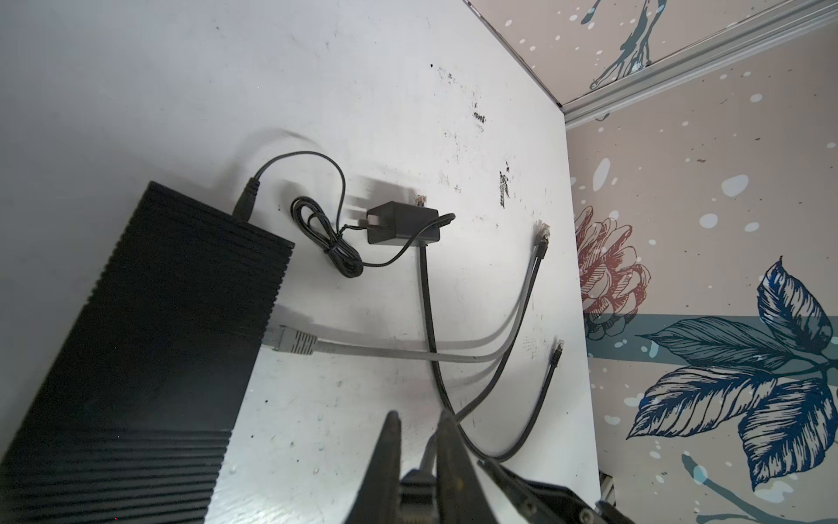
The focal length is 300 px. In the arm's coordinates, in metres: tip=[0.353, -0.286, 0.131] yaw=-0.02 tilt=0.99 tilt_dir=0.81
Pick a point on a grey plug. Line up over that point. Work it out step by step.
Grey plug: pixel (295, 342)
Going straight down, the gripper lands at: (272, 378)
Error right in the picture ≈ 0.005 m
Error up in the picture ≈ 0.020 m
Picture right, in the arm's axes = (cos(yaw), sin(yaw)) = (cos(-0.02), sin(-0.02)) = (1.000, -0.020)
Picture up, in the arm's axes = (-sin(yaw), cos(yaw)) = (0.020, 1.000)
Move = error right * picture right + error up * picture up = 0.005 * (1.000, -0.020) + 0.020 * (0.020, 1.000) = (0.005, 0.020) m
New position = tip + move = (0.353, -0.286) + (0.005, 0.020) = (0.358, -0.266) m
Length of the move = sqrt(0.005^2 + 0.020^2) = 0.021 m
Already lined up (within 0.02 m)? 0.021 >= 0.02, so no
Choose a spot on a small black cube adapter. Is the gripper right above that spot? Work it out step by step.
Small black cube adapter: pixel (404, 224)
Going straight down, the gripper lands at: (272, 378)
Error right in the picture ≈ 0.070 m
Error up in the picture ≈ 0.095 m
Picture right, in the arm's axes = (cos(yaw), sin(yaw)) = (cos(-0.02), sin(-0.02)) = (1.000, -0.020)
Picture up, in the arm's axes = (-sin(yaw), cos(yaw)) = (0.020, 1.000)
Move = error right * picture right + error up * picture up = 0.070 * (1.000, -0.020) + 0.095 * (0.020, 1.000) = (0.072, 0.094) m
New position = tip + move = (0.353, -0.286) + (0.072, 0.094) = (0.425, -0.192) m
Length of the move = sqrt(0.072^2 + 0.094^2) = 0.118 m
Lined up (within 0.02 m)? 0.118 >= 0.02, so no
